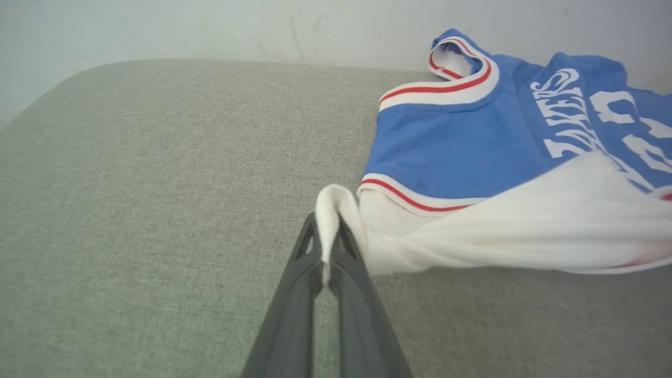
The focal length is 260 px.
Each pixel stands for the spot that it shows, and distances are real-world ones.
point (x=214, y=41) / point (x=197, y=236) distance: 16.9 inches
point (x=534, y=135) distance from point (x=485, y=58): 3.5 inches
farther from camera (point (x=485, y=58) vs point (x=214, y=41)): point (x=214, y=41)
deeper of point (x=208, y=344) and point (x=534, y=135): point (x=534, y=135)
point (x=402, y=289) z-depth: 5.1 inches
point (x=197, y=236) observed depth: 5.8 inches
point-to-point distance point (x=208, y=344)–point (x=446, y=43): 13.1 inches
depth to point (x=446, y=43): 11.1 inches
